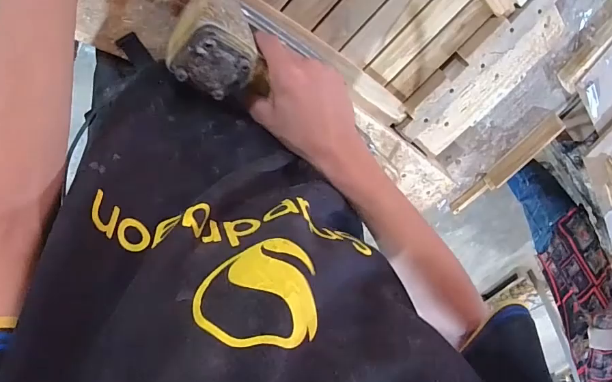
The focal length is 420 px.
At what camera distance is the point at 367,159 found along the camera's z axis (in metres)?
0.379

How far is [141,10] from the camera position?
0.400 meters

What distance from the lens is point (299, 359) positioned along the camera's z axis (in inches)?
6.71

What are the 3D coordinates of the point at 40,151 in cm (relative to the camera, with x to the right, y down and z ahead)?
(-14.9, -2.7, 20.5)

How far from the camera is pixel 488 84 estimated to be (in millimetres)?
641

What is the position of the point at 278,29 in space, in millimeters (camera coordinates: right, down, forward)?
(-24, -181, 446)

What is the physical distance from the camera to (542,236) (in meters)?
1.254

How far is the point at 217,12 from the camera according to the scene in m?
0.312

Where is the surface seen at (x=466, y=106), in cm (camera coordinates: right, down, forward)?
(27.4, -14.6, 66.5)

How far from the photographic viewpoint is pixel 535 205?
1282 millimetres

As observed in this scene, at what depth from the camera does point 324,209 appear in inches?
14.78

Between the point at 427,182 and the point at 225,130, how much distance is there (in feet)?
1.663

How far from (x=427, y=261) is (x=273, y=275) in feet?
0.769

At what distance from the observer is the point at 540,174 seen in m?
1.297
